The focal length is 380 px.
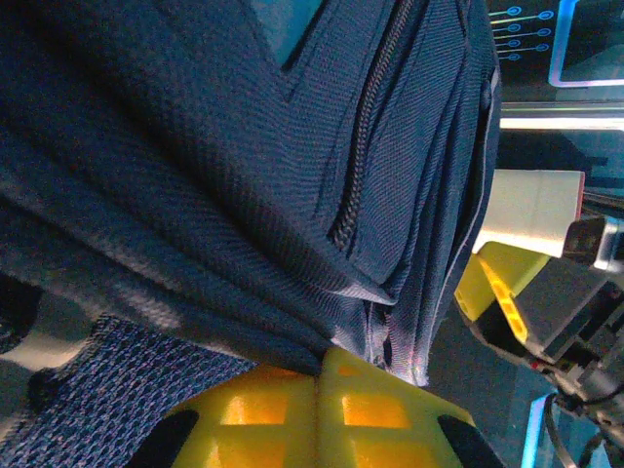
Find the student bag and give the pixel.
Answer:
(195, 146)

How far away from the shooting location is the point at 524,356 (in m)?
0.262

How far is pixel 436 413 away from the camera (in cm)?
6.3

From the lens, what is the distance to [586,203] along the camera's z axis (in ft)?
1.872

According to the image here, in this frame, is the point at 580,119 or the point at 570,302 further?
the point at 580,119

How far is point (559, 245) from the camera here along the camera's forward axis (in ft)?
1.681

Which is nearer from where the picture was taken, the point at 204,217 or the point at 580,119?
the point at 204,217

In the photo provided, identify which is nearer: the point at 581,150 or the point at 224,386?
the point at 224,386

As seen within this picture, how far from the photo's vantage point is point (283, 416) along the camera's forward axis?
0.070 m

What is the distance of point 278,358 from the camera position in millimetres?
75

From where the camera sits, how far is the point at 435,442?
5.6cm

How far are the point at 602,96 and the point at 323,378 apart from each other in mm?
842

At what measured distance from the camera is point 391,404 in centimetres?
6.9

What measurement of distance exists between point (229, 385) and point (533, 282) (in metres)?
0.215

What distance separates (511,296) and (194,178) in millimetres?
222

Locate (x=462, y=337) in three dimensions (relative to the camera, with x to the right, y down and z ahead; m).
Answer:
(0.304, 0.211, 0.762)

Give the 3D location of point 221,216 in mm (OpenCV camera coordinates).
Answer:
(-16, -3, 68)

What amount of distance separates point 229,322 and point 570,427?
2.658 ft
